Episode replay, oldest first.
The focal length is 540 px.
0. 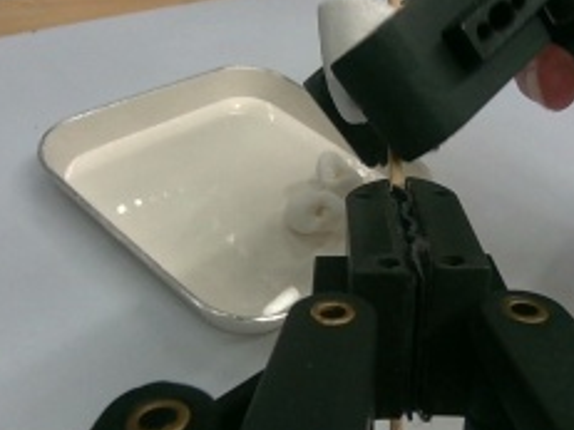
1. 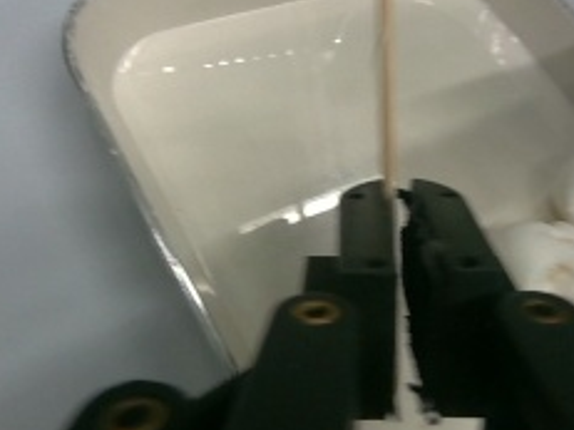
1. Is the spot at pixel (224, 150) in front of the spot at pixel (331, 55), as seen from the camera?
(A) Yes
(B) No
(A) Yes
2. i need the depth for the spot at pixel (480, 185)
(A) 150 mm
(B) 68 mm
(A) 150 mm
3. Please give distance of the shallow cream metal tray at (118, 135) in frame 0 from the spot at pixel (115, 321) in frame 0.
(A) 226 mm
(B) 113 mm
(B) 113 mm
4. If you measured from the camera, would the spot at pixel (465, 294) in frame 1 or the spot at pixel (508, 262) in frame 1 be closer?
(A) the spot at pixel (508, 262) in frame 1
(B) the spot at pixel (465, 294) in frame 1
(B) the spot at pixel (465, 294) in frame 1
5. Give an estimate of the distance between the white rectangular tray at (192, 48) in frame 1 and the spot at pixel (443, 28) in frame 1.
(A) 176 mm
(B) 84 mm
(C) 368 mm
(B) 84 mm
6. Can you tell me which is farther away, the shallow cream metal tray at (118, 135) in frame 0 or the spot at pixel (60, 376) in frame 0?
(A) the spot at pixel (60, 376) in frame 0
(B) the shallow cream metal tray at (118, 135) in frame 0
(B) the shallow cream metal tray at (118, 135) in frame 0
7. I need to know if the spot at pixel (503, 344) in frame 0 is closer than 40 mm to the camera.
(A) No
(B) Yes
(A) No
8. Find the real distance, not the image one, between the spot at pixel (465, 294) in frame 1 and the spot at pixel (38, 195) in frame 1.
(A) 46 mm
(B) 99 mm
(B) 99 mm
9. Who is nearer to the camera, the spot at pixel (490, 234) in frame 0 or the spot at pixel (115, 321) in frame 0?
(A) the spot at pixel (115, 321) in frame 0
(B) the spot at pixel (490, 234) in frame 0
(A) the spot at pixel (115, 321) in frame 0
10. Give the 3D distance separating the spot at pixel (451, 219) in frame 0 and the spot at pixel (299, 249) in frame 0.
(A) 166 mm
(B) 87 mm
(A) 166 mm
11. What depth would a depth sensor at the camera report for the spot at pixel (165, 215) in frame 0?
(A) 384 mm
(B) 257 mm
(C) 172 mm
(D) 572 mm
(B) 257 mm
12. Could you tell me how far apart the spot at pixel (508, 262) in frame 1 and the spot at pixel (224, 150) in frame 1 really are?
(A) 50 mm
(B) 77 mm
(B) 77 mm
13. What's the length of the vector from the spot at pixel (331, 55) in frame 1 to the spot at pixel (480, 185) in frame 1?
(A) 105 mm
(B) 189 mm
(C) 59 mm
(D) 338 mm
(C) 59 mm
